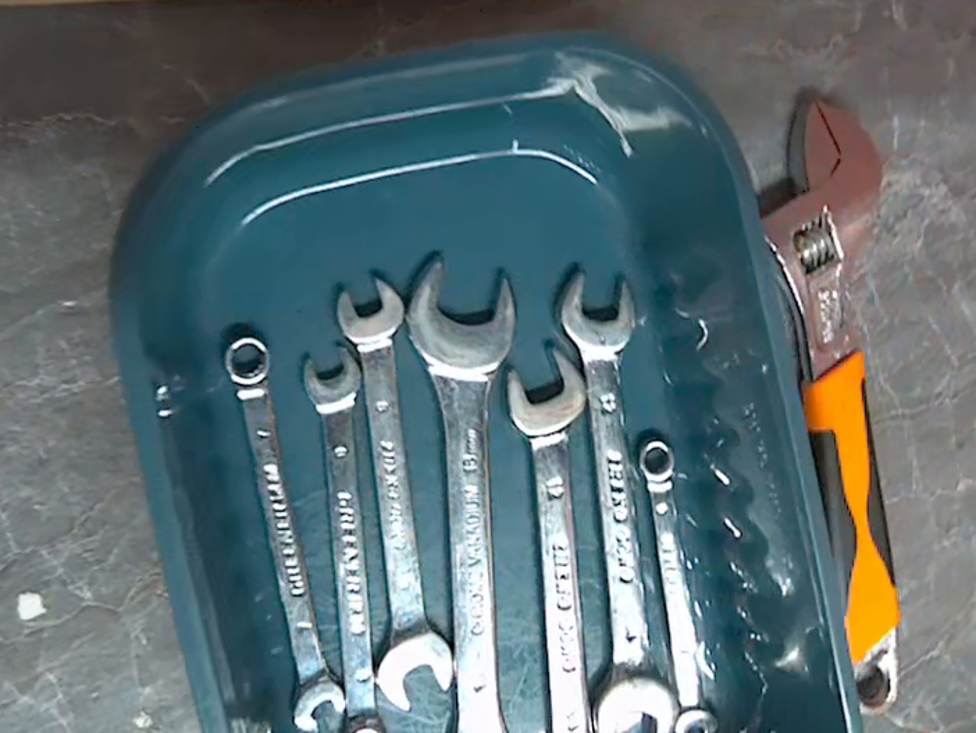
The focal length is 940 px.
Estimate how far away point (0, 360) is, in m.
0.260
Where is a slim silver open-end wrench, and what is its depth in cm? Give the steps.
Location: (246, 358)
Endpoints: (244, 334), (319, 713)
Size in pixels = sqrt((319 - 244)^2 + (713 - 334)^2) = 386 px
True size ≈ 10.8 cm
Depth = focal length * true size / size in pixels = 940 * 10.8 / 386 = 26.3 cm
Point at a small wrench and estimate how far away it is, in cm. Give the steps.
Location: (636, 700)
Endpoints: (600, 320), (636, 726)
Size in pixels = sqrt((636 - 600)^2 + (726 - 320)^2) = 408 px
True size ≈ 12.6 cm
Depth = focal length * true size / size in pixels = 940 * 12.6 / 408 = 29.0 cm
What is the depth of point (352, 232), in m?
0.289
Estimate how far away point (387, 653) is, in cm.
28.7
